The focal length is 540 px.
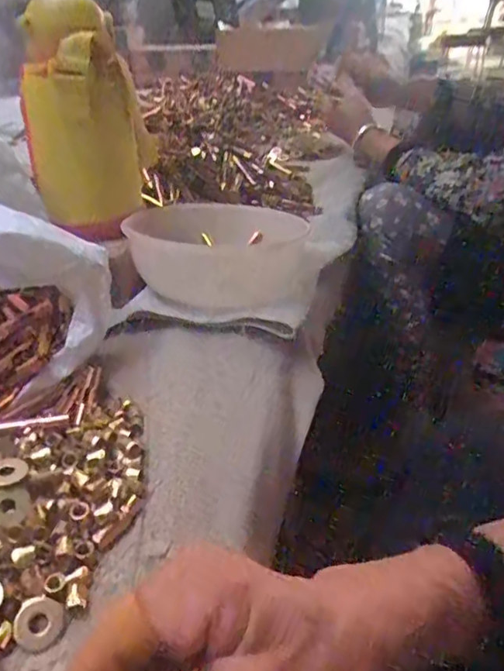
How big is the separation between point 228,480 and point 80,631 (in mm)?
107

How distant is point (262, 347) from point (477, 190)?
41.3 cm

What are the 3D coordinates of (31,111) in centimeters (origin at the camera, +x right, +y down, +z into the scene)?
(-17.0, -17.3, 41.8)

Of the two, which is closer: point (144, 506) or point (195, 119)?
point (144, 506)

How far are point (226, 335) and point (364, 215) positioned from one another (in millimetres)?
352

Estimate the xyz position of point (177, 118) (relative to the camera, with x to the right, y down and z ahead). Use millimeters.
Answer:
(-83, -241, 599)

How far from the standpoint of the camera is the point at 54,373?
1.207ft

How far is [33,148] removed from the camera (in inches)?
17.19

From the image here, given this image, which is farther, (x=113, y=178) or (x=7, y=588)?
(x=113, y=178)

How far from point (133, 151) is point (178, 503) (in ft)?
1.011

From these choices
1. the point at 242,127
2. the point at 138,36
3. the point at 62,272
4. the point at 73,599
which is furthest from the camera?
the point at 138,36

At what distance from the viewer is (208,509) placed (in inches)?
11.95

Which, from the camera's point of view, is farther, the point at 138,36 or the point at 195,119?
the point at 138,36

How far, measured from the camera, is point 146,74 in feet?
3.706

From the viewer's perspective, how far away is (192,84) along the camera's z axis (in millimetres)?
1073

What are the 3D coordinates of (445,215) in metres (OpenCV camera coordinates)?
(0.245, -0.153, 0.685)

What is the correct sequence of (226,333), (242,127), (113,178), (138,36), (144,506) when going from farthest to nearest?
(138,36), (242,127), (113,178), (226,333), (144,506)

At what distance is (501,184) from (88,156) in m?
0.498

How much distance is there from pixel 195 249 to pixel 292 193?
1.122 ft

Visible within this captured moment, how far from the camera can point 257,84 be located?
1025 millimetres

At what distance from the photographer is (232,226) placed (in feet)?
1.759

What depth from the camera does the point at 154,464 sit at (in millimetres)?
328

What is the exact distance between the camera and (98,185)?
1.461 ft
